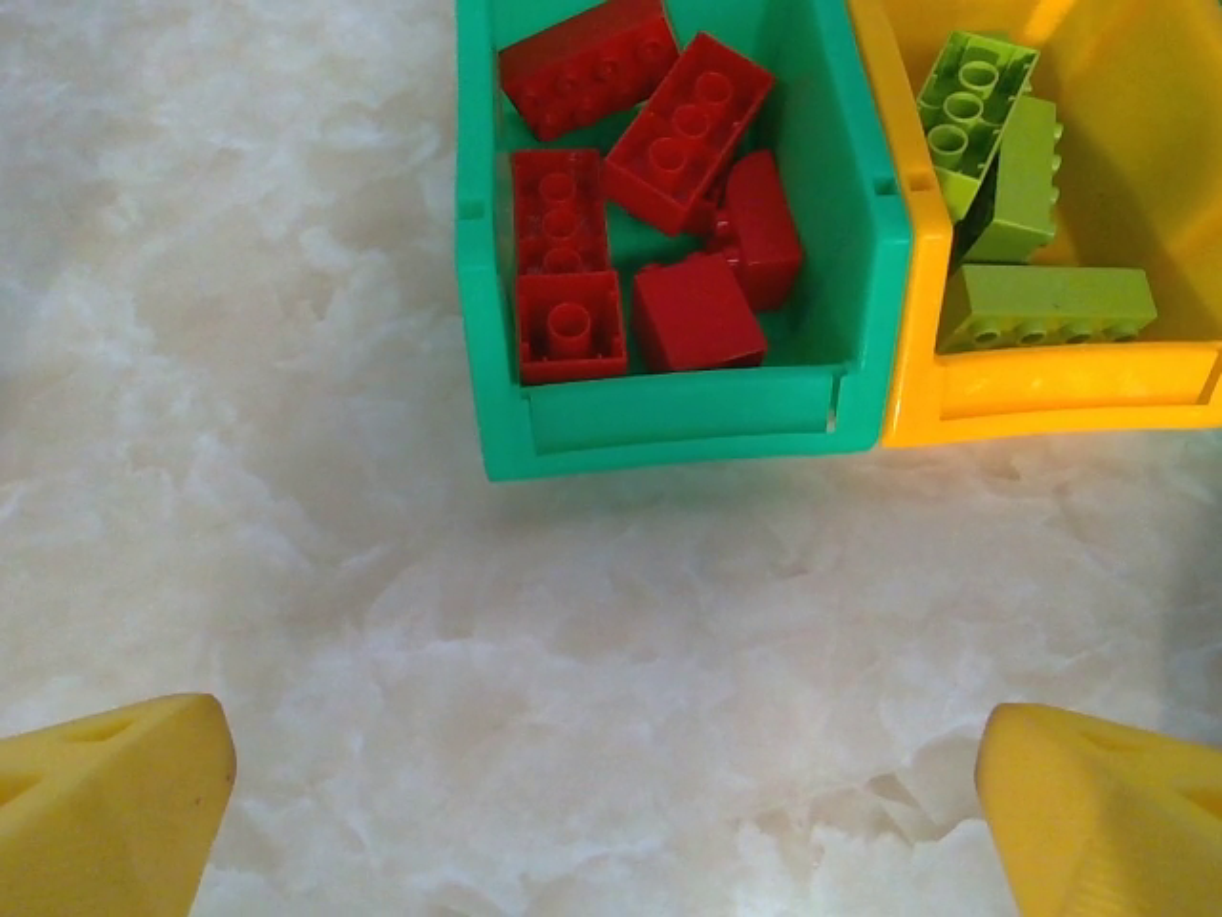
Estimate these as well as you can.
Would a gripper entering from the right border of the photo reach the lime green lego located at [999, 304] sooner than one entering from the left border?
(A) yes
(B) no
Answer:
A
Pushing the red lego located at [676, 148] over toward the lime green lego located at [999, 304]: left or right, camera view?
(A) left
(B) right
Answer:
B
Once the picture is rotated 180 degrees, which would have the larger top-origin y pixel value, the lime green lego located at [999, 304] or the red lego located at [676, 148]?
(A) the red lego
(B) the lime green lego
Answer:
A
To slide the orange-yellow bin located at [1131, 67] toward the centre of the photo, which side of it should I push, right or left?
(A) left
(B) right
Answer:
B
